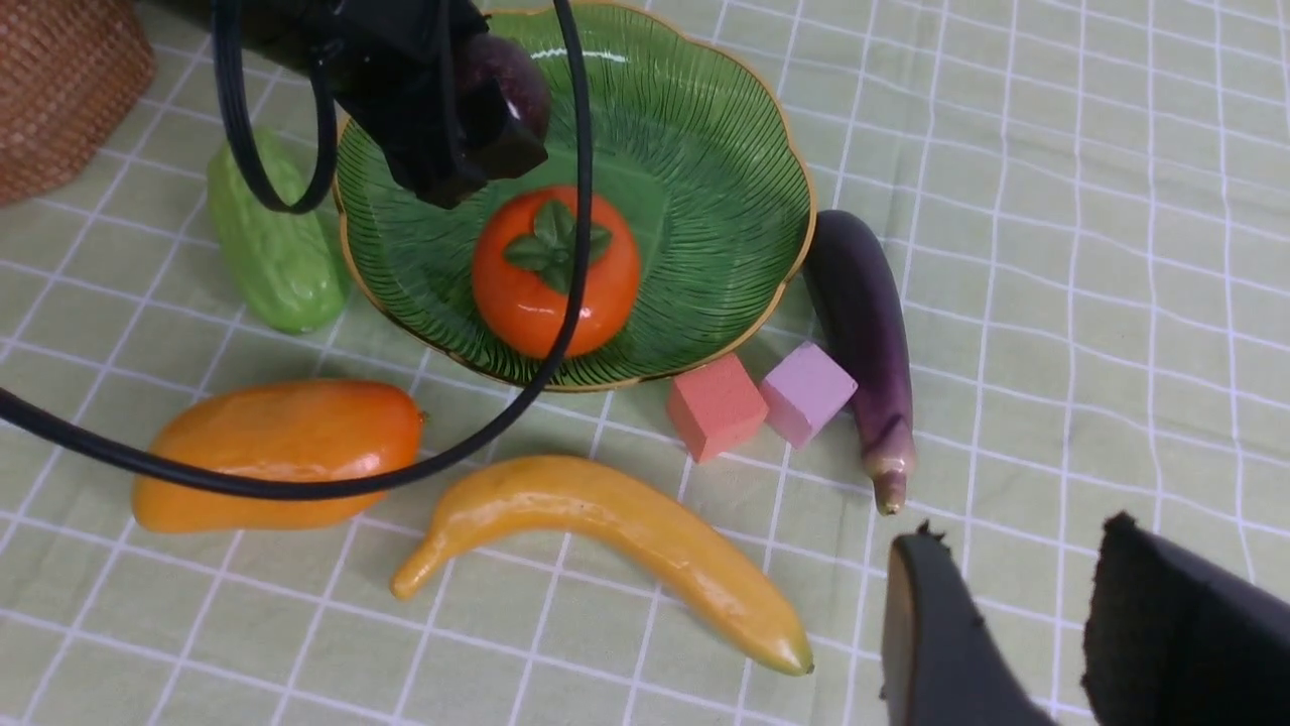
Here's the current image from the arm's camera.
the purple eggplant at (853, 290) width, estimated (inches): 1.4
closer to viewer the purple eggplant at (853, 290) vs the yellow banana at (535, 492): yellow banana
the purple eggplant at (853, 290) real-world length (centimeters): 15.0
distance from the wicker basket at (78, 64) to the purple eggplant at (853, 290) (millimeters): 413
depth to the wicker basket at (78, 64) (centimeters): 46.7
